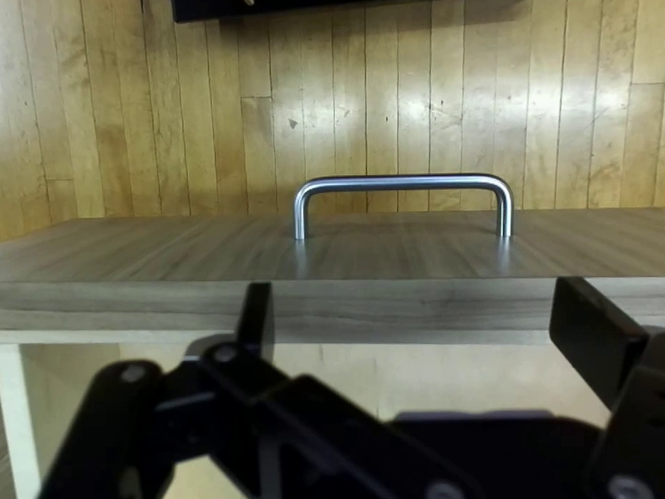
larger camera distance the point at (82,287) or the point at (306,176): point at (306,176)
3D distance between the point at (42,72) and the point at (140,92) (cm): 19.2
more distant: the point at (633,450) or the point at (346,81): point at (346,81)
the point at (496,331) z distance from camera (cm): 19.0
depth to the point at (42,72) (cm): 97.0
the point at (140,92) z-depth (cm): 97.2
the point at (306,176)–the point at (633,450) distance (cm): 93.6
